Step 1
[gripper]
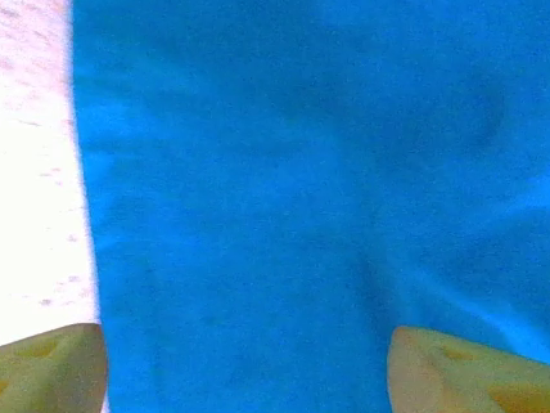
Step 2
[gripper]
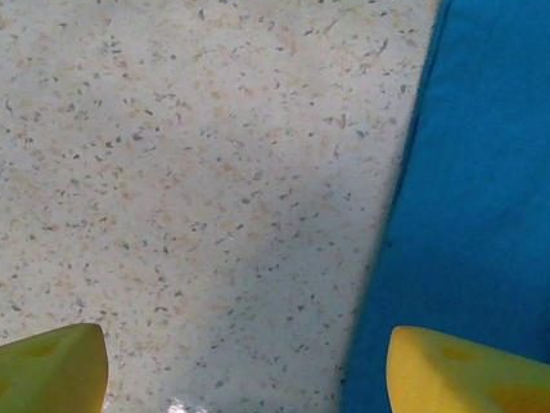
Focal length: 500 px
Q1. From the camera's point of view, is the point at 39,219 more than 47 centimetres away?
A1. no

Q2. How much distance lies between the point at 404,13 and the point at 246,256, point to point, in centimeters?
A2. Best guess: 12.2 centimetres.

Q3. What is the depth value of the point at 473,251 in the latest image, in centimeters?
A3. Roughly 22.0 centimetres.

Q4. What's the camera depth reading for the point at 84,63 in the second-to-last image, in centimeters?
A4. 15.7 centimetres, roughly.

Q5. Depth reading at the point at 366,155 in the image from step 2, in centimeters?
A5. 21.4 centimetres, roughly.

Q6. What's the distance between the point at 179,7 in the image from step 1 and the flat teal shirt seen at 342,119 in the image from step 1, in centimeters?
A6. Straight line: 6.1 centimetres.

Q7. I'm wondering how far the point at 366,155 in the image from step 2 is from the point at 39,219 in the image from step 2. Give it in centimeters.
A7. Roughly 14.2 centimetres.

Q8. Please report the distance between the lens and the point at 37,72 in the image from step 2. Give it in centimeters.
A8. Close to 19.9 centimetres.

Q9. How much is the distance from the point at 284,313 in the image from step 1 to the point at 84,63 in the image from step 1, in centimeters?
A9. The distance is about 10.4 centimetres.

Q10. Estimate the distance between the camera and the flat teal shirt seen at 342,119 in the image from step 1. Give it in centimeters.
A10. Looks like 15.2 centimetres.

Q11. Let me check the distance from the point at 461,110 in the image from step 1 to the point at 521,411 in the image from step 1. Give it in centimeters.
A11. Estimated: 9.4 centimetres.

